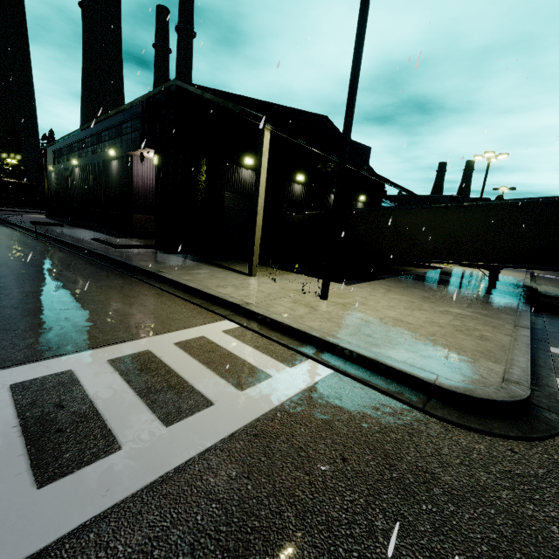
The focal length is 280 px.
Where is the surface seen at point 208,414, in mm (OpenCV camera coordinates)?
(-836, 1585, 3283)

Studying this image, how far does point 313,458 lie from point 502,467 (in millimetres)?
2034

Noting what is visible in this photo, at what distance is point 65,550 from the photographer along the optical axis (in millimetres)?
1853

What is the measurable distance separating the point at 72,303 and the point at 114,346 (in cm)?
272

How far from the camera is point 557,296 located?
15711 millimetres

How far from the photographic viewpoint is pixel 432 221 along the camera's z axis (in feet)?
44.4

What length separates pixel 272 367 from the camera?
14.9 feet

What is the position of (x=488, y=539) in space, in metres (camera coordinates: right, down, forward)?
(1.66, 2.06, 2.21)

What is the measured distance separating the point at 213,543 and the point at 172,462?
83 centimetres

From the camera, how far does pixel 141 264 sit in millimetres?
10469

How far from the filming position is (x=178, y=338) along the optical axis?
17.1 ft

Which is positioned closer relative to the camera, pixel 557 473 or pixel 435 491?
pixel 435 491

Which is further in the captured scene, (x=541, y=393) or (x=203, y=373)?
(x=541, y=393)

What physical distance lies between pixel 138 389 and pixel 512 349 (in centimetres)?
685

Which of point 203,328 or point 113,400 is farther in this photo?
point 203,328

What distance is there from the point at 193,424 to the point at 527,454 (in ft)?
12.5

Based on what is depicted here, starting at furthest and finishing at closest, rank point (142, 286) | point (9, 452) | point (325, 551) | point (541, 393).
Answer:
point (142, 286) > point (541, 393) > point (9, 452) > point (325, 551)

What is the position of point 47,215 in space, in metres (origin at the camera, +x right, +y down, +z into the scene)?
(-27.38, -7.58, 33.00)

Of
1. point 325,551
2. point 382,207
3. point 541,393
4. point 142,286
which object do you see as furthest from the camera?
point 382,207

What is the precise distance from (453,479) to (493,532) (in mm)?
475

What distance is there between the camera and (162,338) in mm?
5141

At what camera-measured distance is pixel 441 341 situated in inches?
226

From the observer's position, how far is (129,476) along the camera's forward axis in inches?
95.1
